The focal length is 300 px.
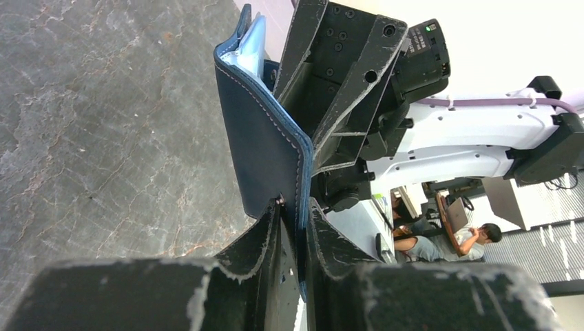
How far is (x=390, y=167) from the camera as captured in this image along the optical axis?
0.43 metres

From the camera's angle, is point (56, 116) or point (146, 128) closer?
point (56, 116)

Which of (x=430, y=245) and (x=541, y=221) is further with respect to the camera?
(x=541, y=221)

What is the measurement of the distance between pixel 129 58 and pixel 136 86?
34 millimetres

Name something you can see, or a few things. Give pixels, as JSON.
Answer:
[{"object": "navy card holder", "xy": [262, 138]}]

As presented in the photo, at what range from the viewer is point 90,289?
3.4 centimetres

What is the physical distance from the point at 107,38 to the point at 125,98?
2.71 inches

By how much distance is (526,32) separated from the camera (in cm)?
57.3

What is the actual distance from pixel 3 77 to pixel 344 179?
378mm

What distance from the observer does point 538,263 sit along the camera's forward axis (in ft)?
12.33

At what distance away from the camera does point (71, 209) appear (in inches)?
9.27

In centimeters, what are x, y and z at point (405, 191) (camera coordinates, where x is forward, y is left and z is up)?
(138.3, -50.8, -11.7)

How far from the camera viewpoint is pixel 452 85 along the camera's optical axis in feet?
2.23

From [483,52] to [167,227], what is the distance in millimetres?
676

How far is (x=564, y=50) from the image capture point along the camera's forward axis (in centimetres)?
58.6

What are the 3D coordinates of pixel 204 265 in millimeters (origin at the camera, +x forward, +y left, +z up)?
(36, 11, -12)

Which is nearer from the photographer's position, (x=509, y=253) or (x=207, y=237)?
(x=207, y=237)

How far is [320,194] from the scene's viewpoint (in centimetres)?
48.8
